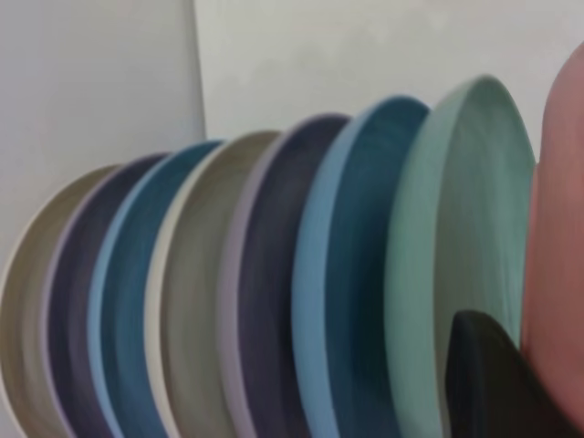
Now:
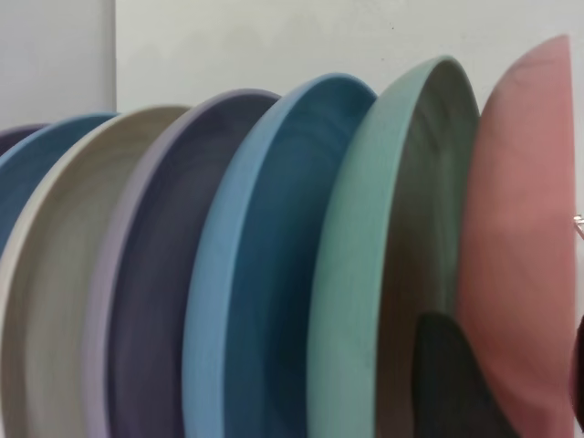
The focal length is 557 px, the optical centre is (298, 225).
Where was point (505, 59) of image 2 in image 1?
[548, 63]
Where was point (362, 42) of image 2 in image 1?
[417, 57]
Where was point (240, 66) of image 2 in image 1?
[310, 87]
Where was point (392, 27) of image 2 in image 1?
[444, 42]
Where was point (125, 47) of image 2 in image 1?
[210, 79]
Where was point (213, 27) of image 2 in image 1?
[285, 55]
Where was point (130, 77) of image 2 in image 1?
[216, 104]
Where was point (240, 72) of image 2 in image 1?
[310, 92]
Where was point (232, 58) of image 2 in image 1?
[303, 81]
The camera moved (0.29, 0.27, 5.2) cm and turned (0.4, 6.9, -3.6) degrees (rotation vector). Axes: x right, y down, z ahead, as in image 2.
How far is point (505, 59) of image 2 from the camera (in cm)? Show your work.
In image 1: (548, 63)
Lens distortion: small
Without the rotation = (548, 63) rotated by (-0.4, -6.9, 3.6) degrees = (480, 88)
Parallax in y = 88 - 59 = 29 px
Pixels from centre = 88 - 225 = -137 px
Depth = (focal length * move down - pixels from centre * move ahead) / parallax = (557 * 0.27 - (-137) * 5.2) / 29 = (150.39 - (-712.4)) / 29 = 862.79 / 29 = 29.8 cm
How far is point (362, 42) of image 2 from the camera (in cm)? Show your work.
In image 1: (417, 57)
Lens distortion: small
Without the rotation = (417, 57) rotated by (-0.4, -6.9, 3.6) degrees = (358, 70)
Parallax in y = 70 - 42 = 28 px
Pixels from centre = 70 - 225 = -155 px
Depth = (focal length * move down - pixels from centre * move ahead) / parallax = (557 * 0.27 - (-155) * 5.2) / 28 = (150.39 - (-806)) / 28 = 956.39 / 28 = 34.2 cm
